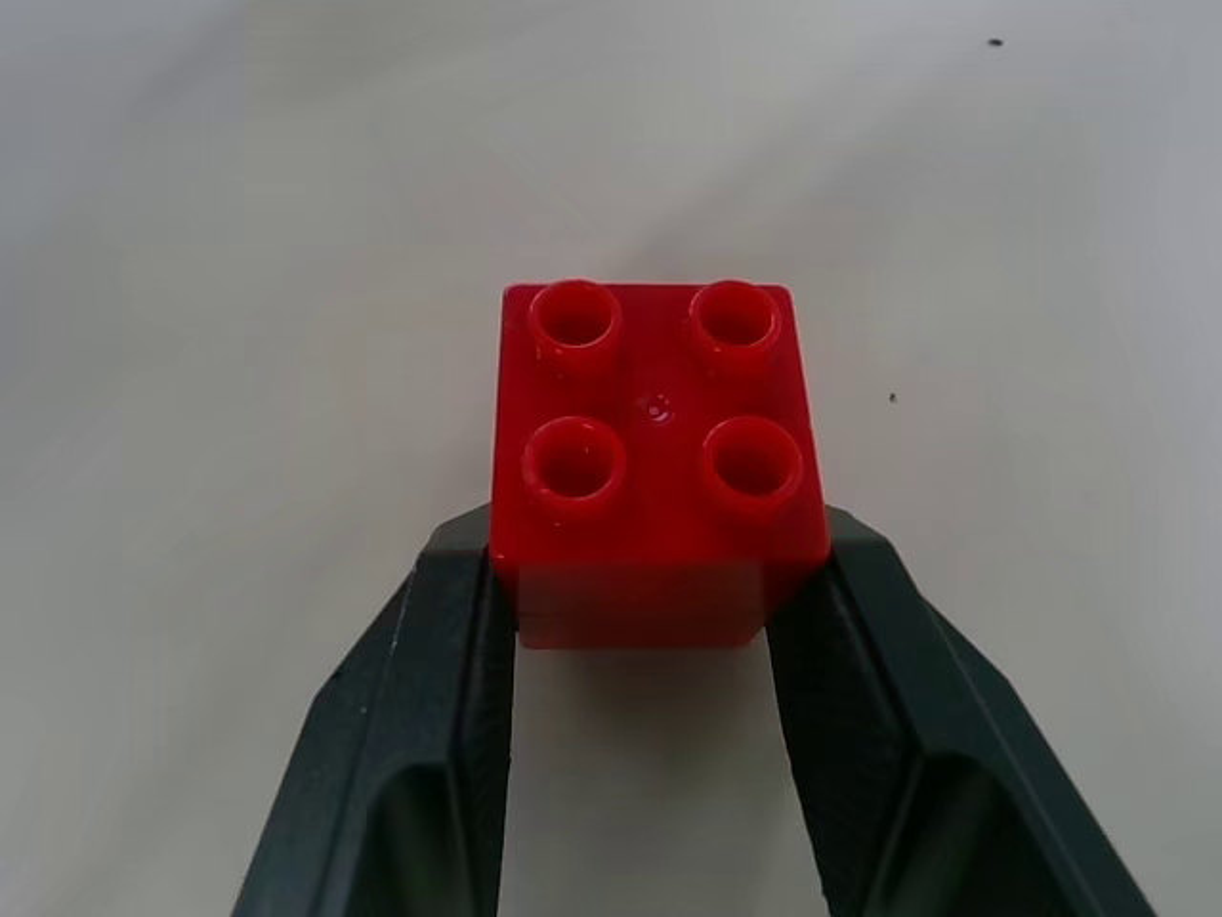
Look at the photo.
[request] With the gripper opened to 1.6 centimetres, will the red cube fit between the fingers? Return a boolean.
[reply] false
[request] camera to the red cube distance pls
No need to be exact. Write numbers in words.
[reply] seven centimetres
